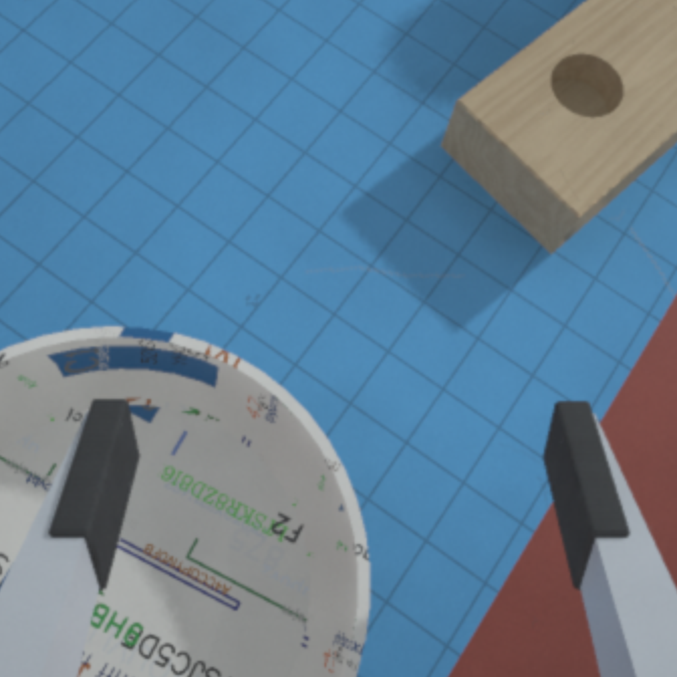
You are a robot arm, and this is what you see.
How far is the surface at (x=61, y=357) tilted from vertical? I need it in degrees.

9

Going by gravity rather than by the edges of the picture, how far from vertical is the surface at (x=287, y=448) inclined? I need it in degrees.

26

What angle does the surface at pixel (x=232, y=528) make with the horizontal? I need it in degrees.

0

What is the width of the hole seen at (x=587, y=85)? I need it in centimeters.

1.7

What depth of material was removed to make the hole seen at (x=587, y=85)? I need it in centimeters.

1.0

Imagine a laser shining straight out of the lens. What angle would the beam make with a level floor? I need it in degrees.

71

